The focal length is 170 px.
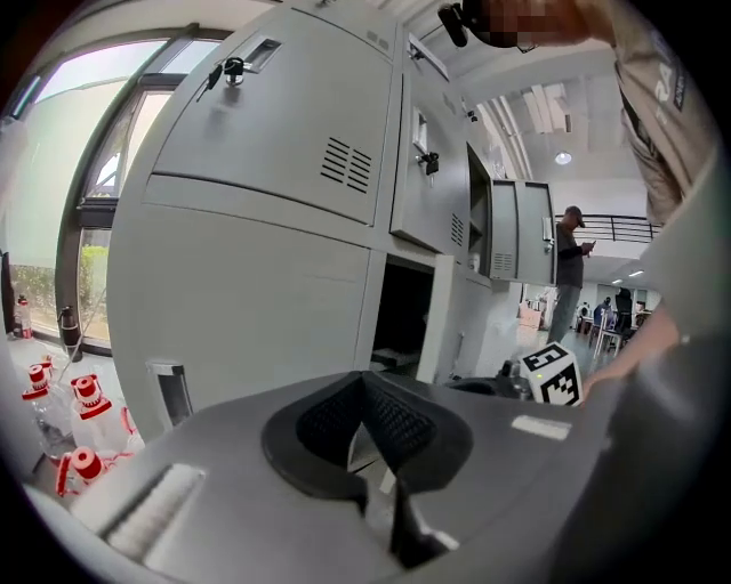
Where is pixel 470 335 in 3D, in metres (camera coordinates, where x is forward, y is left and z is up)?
(0.494, -0.343, -0.149)

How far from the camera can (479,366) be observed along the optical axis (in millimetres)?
606

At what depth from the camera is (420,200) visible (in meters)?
0.264

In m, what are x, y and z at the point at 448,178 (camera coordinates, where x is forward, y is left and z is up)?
(0.322, -0.189, 0.249)

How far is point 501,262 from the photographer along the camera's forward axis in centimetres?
55.0

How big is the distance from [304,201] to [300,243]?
0.158 feet

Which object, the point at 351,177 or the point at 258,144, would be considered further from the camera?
the point at 351,177

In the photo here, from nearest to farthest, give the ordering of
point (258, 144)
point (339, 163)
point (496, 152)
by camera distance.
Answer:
point (258, 144)
point (339, 163)
point (496, 152)

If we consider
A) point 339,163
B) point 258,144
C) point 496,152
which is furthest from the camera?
point 496,152

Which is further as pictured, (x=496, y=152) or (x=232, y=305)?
(x=496, y=152)

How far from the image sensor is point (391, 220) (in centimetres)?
24.7

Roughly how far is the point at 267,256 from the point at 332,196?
4.06 inches

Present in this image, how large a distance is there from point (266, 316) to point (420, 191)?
0.295 metres

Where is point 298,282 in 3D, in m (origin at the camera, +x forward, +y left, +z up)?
(0.182, 0.071, 0.008)

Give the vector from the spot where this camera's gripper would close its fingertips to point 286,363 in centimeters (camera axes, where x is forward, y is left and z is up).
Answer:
(7.1, 9.7, -3.2)

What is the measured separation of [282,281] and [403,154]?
271mm

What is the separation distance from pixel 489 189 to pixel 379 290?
725 millimetres

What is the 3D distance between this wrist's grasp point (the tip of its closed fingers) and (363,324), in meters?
0.129

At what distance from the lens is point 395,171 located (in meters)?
0.244

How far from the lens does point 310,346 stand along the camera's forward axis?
19.7cm

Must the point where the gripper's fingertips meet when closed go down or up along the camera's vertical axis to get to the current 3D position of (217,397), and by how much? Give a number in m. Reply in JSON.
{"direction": "down", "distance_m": 0.066}

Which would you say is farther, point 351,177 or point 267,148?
point 351,177

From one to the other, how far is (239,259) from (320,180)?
0.126 m

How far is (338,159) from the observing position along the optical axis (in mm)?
187

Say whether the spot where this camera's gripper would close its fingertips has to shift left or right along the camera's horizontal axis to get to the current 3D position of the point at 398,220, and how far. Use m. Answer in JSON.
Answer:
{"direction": "right", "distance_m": 0.043}

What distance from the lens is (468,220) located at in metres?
0.406

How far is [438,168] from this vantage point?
0.217 meters
